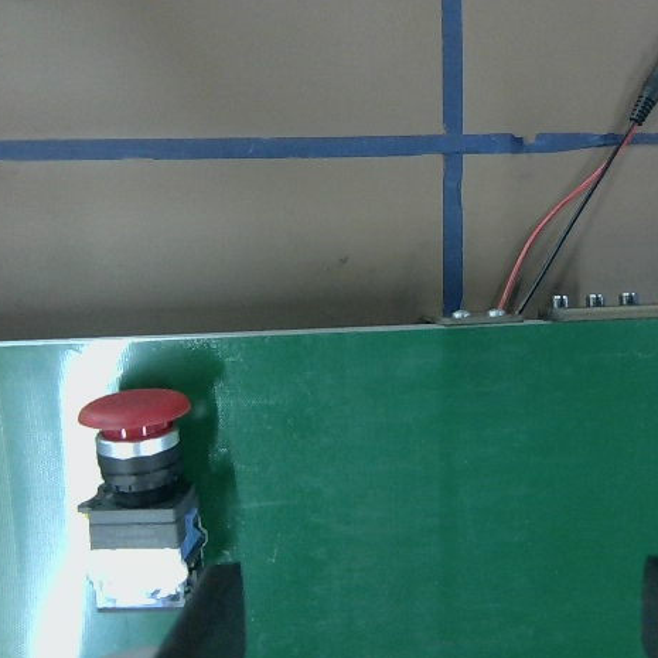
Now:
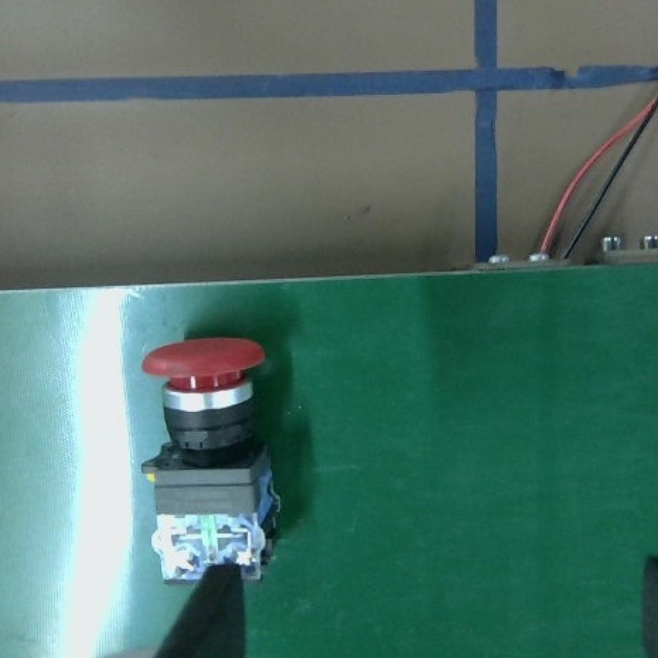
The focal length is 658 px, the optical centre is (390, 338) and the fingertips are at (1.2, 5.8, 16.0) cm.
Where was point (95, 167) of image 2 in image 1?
[93, 221]
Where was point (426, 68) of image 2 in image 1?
[399, 133]
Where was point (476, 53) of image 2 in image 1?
[444, 120]
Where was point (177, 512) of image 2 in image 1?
[109, 548]
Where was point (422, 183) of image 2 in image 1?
[395, 237]
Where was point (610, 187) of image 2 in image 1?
[564, 243]
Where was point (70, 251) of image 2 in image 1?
[67, 298]
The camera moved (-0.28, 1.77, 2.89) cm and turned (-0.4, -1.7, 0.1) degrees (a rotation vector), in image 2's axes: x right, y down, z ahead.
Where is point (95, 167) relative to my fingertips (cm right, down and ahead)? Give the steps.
Same point in image 1: (93, 221)
Lens distortion: small
Corrected for the turn = (93, 221) rotated by (0.4, 1.7, -0.1) degrees = (116, 218)
Parallax in y = 218 − 167 = 51 px
Pixels from centre = 218 − 338 = -120 px
Depth = (focal length × move down − pixels from centre × move ahead) ÷ parallax = (658 × 1.77 − (-120) × 2.89) ÷ 51 = (1164.66 − (-346.8)) ÷ 51 = 1511.46 ÷ 51 = 29.6 cm
Right of the camera = (x − centre x) × depth ÷ focal length = (95 − 390) × 29.6 ÷ 658 = -13.3 cm
Down from the camera = (y − centre y) × depth ÷ focal length = (167 − 338) × 29.6 ÷ 658 = -7.7 cm
From the fingertips = (right, down, depth) − fingertips = (-13.3, -7.7, 29.6) − (1.2, 5.8, 16.0) = (-14.5, -13.5, 13.6) cm
Between the fingers? no
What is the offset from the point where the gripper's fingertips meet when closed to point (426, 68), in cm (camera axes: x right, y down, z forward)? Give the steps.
Same point in image 1: (399, 133)
Lens distortion: small
Corrected for the turn = (399, 133) rotated by (0.4, 1.7, -0.1) degrees = (418, 128)
Parallax in y = 128 − 68 = 60 px
Pixels from centre = 128 − 338 = -210 px
Depth = (focal length × move down − pixels from centre × move ahead) ÷ parallax = (658 × 1.77 − (-210) × 2.89) ÷ 60 = (1164.66 − (-606.9)) ÷ 60 = 1771.56 ÷ 60 = 29.5 cm
Right of the camera = (x − centre x) × depth ÷ focal length = (426 − 390) × 29.5 ÷ 658 = 1.6 cm
Down from the camera = (y − centre y) × depth ÷ focal length = (68 − 338) × 29.5 ÷ 658 = -12.1 cm
From the fingertips = (right, down, depth) − fingertips = (1.6, -12.1, 29.5) − (1.2, 5.8, 16.0) = (0.4, -17.9, 13.5) cm
Between the fingers? no
